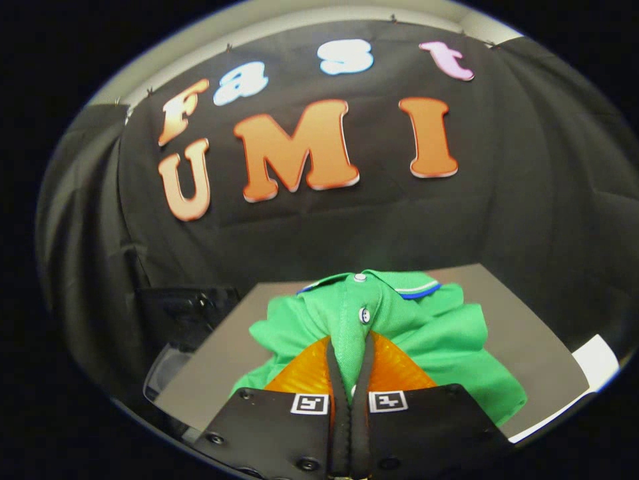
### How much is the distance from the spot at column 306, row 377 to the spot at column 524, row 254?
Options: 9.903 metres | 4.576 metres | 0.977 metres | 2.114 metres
0.977 metres

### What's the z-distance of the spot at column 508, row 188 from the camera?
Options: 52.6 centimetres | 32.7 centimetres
52.6 centimetres

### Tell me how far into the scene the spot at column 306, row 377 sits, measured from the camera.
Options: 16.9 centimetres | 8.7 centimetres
8.7 centimetres

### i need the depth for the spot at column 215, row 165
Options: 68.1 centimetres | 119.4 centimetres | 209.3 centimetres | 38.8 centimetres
68.1 centimetres

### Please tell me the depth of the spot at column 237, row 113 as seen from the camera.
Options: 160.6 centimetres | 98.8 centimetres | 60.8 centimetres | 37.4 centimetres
60.8 centimetres

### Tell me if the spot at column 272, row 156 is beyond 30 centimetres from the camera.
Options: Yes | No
Yes

